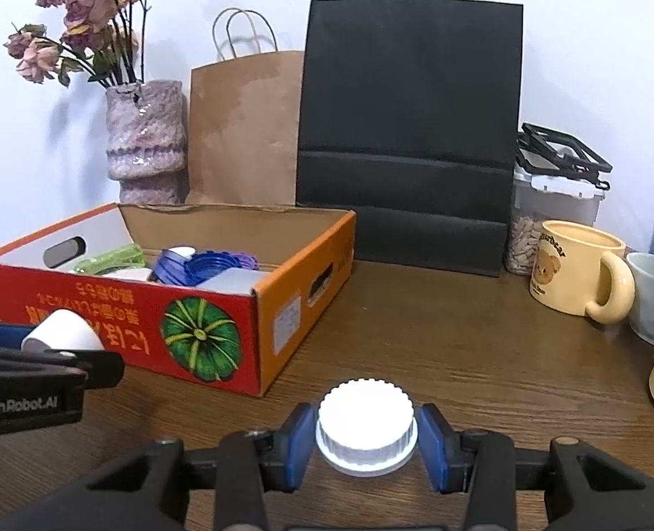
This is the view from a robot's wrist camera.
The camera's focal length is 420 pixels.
Please report the distance between the lens and pixel 340,48. (in cm) A rough figure will do. 45
In this picture, how far from the camera is pixel 529,49, in cm? A rough figure will do. 46
Taking pixel 15,291 as the reference, how far behind it is pixel 171,169 in depth, in cm? A rough figure will do. 30
Which of the two, pixel 333,313 or pixel 370,449, is further from the camera? pixel 333,313
How far away from the viewer does pixel 457,142 sit, in cm? A rough figure will do. 43
How far is pixel 529,49 away from pixel 171,169, in cm? A rough figure will do. 54
